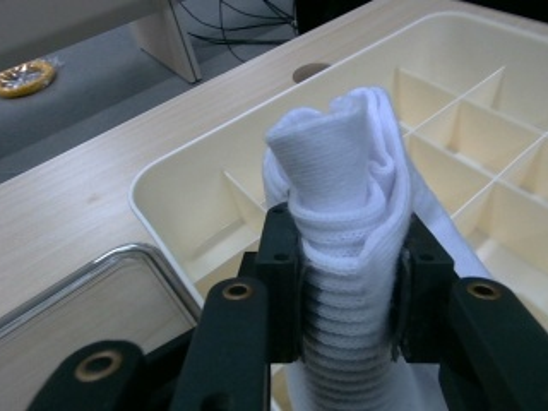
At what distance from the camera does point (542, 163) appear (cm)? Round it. 23
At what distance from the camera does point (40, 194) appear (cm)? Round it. 34
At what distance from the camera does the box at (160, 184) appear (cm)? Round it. 23
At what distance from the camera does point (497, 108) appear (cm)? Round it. 29
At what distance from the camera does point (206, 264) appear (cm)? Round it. 26
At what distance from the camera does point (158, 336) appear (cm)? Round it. 23
